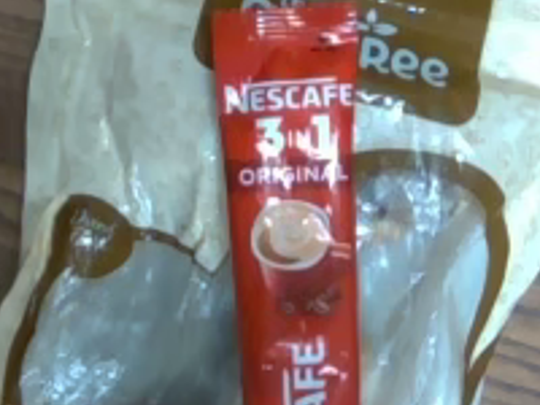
- In this image, is the spot at (193, 155) over 30 centimetres away from the camera?
- Nope.
- distance from camera to the spot at (298, 403) (cm)? Reply in plain English.
- The distance from the camera to the spot at (298, 403) comes out to 21.0 centimetres.
- Need depth of the spot at (114, 214) from the camera. In cm, please. Reply in plain English.
- The distance between the lens and the spot at (114, 214) is 22.1 centimetres.
- What's the camera depth reading for the spot at (371, 222) (cm)? Reply in plain English.
- The depth of the spot at (371, 222) is 21.4 centimetres.
- Work out how far the spot at (33, 287) is from the camera's viewpoint. In cm, please. Reply in plain English.
- The z-distance from the camera to the spot at (33, 287) is 22.5 centimetres.
- Kindly provide the distance between the spot at (33, 287) and the spot at (193, 155). In cm, please. Reply in plain English.
- The distance of the spot at (33, 287) from the spot at (193, 155) is about 5.7 centimetres.
- Is distance camera to the spot at (414, 203) smaller than 10 centimetres?
- Nope.
- Determine whether the spot at (184, 220) is located at a distance greater than 40 centimetres from the camera.
- Nope.
